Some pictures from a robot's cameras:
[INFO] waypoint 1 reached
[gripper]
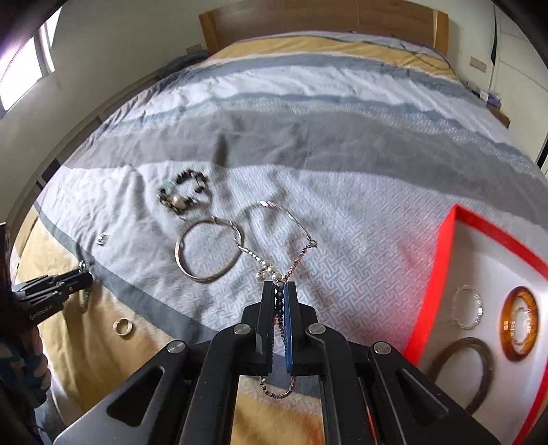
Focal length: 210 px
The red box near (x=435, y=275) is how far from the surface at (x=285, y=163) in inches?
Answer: Around 7.5in.
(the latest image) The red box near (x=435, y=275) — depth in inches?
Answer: Around 4.8in.
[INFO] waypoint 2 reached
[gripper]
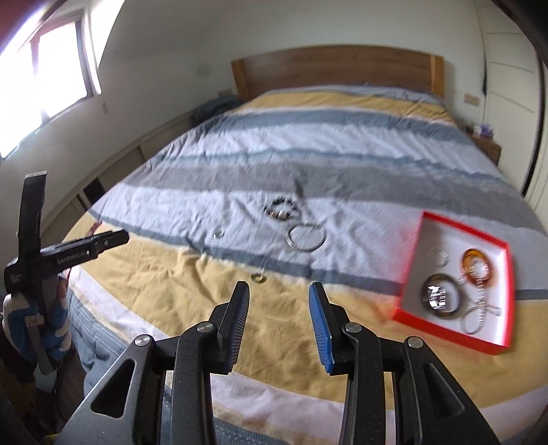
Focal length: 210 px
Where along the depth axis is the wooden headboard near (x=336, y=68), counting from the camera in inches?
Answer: Roughly 49.6in.
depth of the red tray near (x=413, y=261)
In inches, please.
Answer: Its depth is about 11.3in.
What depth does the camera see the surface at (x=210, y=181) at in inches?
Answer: It's about 23.8in away.
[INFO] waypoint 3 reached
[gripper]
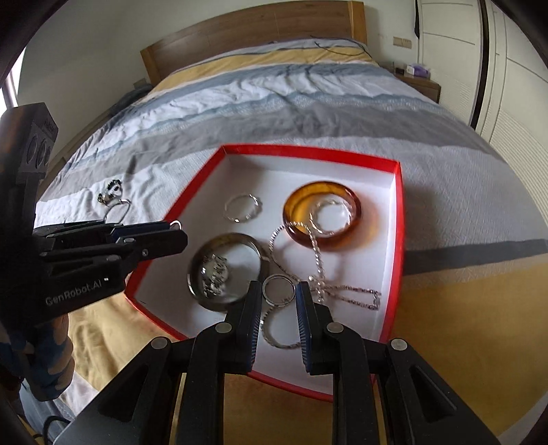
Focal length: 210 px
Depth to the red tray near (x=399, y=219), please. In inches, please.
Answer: 5.7in, roughly.
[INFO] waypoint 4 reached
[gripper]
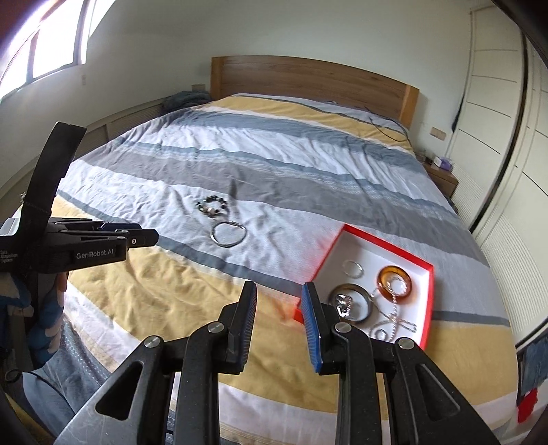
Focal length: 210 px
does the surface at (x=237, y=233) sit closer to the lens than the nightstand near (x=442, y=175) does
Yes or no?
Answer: yes
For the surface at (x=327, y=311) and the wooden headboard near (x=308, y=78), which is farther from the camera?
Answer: Looks like the wooden headboard near (x=308, y=78).
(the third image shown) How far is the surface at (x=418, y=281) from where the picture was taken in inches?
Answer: Close to 5.5in.
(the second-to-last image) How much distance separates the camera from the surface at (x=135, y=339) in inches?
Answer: It's about 5.7in away.
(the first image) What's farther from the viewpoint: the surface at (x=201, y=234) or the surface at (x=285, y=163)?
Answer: the surface at (x=285, y=163)
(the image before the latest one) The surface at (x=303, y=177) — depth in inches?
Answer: Close to 9.0in.
